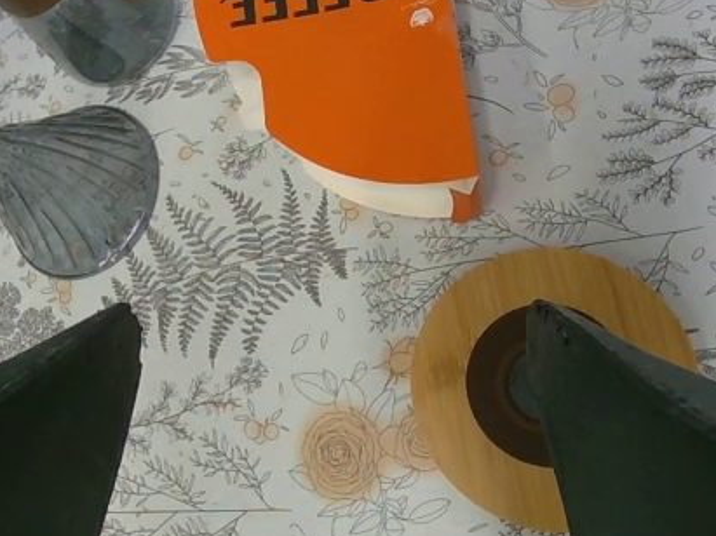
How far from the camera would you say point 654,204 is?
1.013 ft

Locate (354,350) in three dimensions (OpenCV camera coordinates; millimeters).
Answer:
(-2, 40, 340)

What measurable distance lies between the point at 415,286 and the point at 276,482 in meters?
0.119

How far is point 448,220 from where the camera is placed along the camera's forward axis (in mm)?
336

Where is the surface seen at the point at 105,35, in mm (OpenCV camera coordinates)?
(-144, -132, 376)

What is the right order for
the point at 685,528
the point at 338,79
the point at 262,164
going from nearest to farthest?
the point at 685,528 < the point at 338,79 < the point at 262,164

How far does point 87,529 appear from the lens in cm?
11.9

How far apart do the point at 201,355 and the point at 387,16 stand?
19.8cm

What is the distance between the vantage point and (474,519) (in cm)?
31.1

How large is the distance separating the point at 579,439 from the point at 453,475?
0.196 metres

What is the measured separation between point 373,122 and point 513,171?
7.8cm

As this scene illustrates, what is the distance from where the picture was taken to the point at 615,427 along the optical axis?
104mm

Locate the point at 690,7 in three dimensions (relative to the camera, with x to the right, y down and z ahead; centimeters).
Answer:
(15.6, -12.2, 31.7)

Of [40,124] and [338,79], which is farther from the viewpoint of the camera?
[40,124]

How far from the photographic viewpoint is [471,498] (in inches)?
11.97

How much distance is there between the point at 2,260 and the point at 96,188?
9.3 cm

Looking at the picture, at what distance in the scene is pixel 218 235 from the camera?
0.374 meters

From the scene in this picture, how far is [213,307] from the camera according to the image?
367mm

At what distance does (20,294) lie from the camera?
409 millimetres

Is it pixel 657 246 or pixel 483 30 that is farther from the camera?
pixel 483 30

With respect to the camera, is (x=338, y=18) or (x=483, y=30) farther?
(x=483, y=30)

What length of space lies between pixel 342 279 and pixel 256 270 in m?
0.048

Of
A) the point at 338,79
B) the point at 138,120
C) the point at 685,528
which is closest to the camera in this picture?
the point at 685,528
